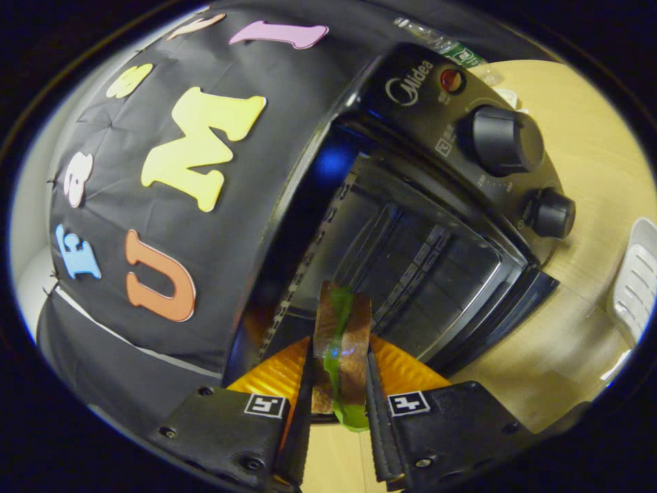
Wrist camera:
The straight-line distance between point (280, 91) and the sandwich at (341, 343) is 53 centimeters.
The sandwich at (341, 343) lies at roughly 11 centimeters from the camera.
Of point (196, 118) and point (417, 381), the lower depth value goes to point (417, 381).
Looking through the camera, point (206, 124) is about 38 centimeters away.
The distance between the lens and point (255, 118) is 40 centimeters.
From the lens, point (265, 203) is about 48 centimeters away.
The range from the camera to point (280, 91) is 37 centimeters.
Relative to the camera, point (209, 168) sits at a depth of 45 centimeters.
